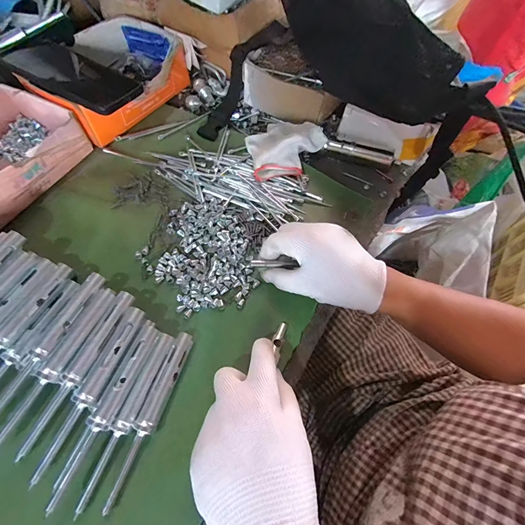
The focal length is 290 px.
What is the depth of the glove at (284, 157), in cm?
39.5
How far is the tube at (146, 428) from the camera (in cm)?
25.7
